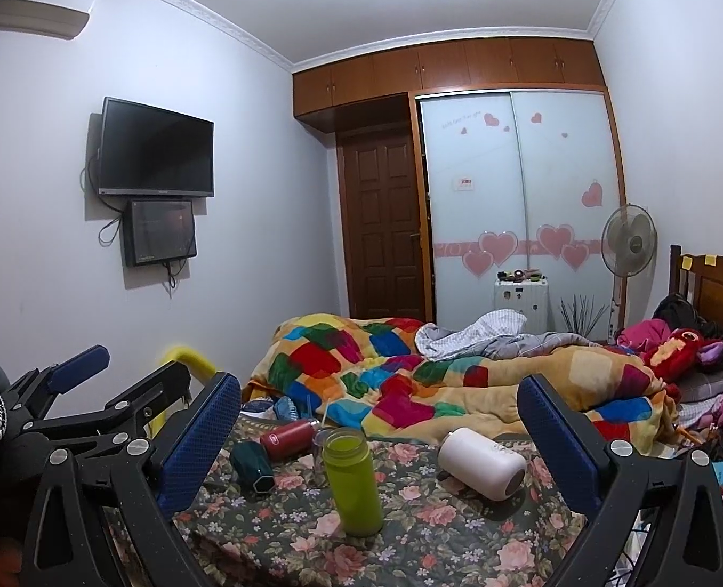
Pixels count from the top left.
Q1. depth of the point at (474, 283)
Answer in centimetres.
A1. ~227.8 centimetres

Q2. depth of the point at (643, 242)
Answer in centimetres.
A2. ~133.7 centimetres

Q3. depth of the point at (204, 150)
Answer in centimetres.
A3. ~151.1 centimetres

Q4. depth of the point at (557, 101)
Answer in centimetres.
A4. ~176.8 centimetres

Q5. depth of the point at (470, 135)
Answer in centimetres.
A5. ~207.9 centimetres

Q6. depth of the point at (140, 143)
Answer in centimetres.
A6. ~112.1 centimetres

